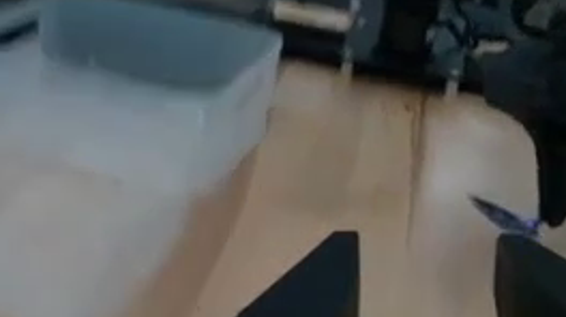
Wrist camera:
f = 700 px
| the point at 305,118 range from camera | 0.610 m |
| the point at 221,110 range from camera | 0.461 m |
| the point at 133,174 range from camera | 0.496 m |
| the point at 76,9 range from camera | 0.593 m |
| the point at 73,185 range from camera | 0.487 m |
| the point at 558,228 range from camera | 0.494 m |
